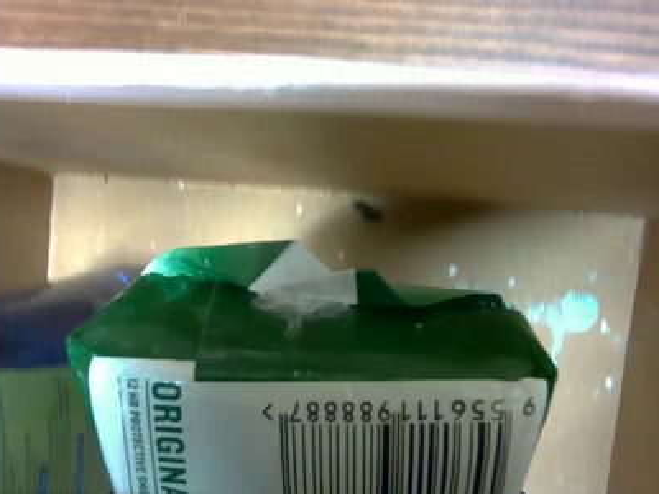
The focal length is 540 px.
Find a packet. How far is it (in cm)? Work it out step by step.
Location: (322, 399)
Edge pixels: (92, 416), (544, 416)
Size in pixels = 544 − 92 = 452 px
Actual size ≈ 5.0 cm
Distance from the camera = focal length × actual size / size in pixels = 540 × 5.0 / 452 = 6.0 cm
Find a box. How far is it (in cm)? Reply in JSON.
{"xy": [646, 251], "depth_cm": 14.1}
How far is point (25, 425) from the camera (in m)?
0.109
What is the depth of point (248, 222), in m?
0.162
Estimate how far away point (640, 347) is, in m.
0.142
